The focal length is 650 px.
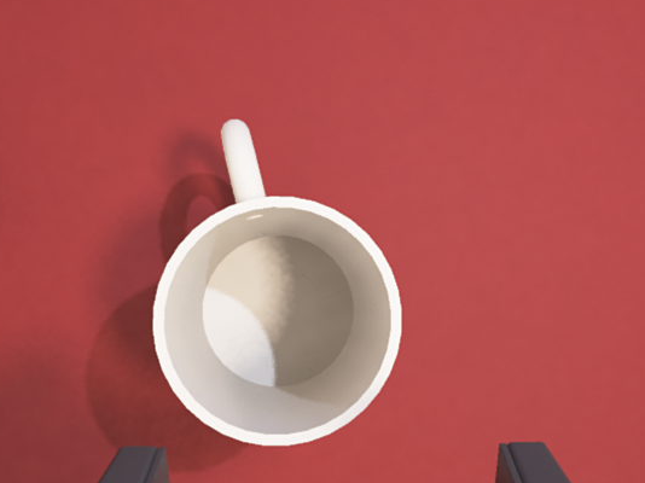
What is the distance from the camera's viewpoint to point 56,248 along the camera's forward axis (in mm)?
293

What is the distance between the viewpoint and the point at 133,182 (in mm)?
298

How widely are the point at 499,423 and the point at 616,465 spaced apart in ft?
0.20

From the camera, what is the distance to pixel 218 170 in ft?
0.99

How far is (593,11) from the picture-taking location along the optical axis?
0.32m

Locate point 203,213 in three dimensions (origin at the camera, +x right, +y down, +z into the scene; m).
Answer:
(-0.055, -0.013, 0.299)

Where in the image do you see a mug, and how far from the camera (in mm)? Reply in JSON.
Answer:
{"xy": [275, 313], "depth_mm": 293}

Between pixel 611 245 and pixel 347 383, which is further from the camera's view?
pixel 611 245

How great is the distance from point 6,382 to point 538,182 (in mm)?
260

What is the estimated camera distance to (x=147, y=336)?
293 mm

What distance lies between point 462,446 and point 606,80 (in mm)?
191

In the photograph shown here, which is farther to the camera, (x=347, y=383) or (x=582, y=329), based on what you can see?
(x=582, y=329)

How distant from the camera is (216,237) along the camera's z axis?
8.62 inches

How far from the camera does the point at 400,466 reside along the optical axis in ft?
0.97

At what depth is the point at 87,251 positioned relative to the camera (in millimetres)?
294

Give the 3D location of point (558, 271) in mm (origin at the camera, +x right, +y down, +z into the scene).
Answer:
(113, 14, 308)

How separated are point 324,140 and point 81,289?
130 millimetres
